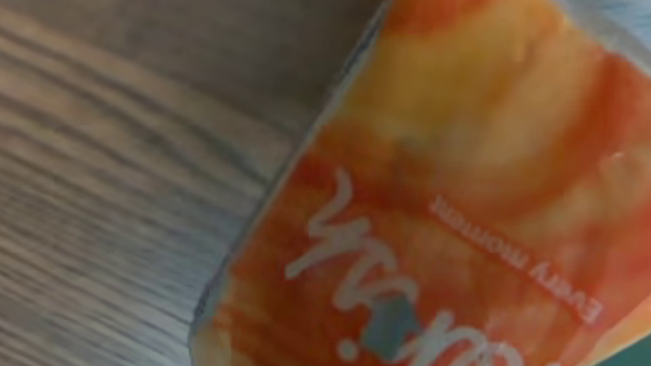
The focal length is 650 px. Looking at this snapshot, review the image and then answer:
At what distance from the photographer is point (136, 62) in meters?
0.144

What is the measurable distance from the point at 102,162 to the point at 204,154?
0.025 metres

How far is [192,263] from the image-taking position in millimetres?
155

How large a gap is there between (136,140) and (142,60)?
0.018m

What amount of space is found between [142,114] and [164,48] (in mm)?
16

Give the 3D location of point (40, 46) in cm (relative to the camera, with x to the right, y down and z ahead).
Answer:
(-6.4, -3.1, 14.6)

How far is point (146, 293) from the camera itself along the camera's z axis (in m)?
0.159

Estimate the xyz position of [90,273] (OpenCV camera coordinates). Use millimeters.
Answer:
(-59, 23, 160)

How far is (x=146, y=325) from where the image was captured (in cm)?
16.2

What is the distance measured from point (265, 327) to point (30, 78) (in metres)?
0.105

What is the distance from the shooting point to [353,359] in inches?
2.74

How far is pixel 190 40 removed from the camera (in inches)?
5.56

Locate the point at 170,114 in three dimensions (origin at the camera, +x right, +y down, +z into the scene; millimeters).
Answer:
(-35, -15, 146)

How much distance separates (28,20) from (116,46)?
0.021 m

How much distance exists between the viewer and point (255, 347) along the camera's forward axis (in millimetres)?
73

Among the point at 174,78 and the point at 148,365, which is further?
the point at 148,365

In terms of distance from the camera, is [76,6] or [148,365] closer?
[76,6]

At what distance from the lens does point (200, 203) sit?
0.495ft

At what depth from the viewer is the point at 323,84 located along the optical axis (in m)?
0.140
